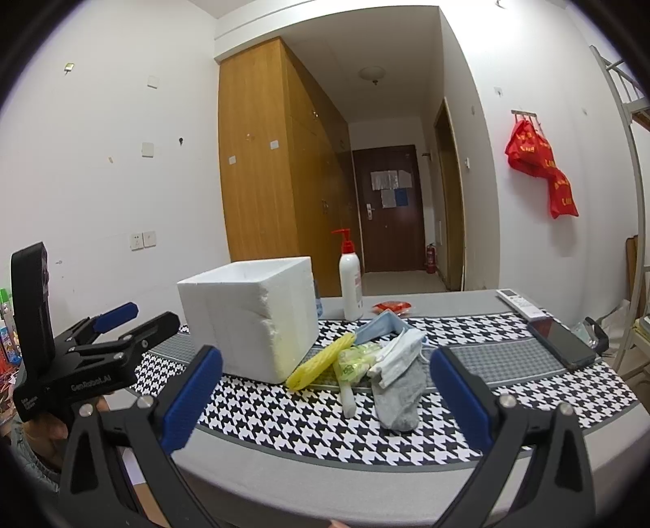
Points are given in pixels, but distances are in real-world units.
**Question:** How far from the spot at (296, 172) is the spot at (408, 89)?
**Answer:** around 2.12 m

**Question:** In this picture, how far from the camera is the spot at (150, 232)?
**Answer:** around 1.11 m

**Question:** Is the spot at (445, 162) more than 1.3 m from where the picture was taken? Return a boolean.
**Answer:** true

**Question:** Which has more distance from the camera: the spot at (169, 301) or the spot at (267, 436)?
**Answer:** the spot at (169, 301)

**Question:** Okay, how far behind the spot at (296, 172) does the spot at (408, 89) sit?
**Answer:** around 0.69 m

**Question:** What is the depth value of the spot at (508, 336)?
**Answer:** around 0.35 m

